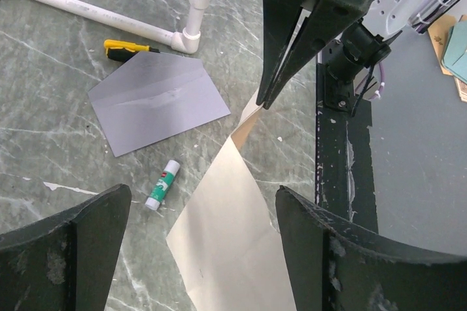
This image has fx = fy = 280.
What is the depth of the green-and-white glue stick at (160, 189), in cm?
43.0
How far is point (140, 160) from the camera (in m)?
0.46
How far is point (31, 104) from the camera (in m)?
0.46
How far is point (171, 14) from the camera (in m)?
0.60
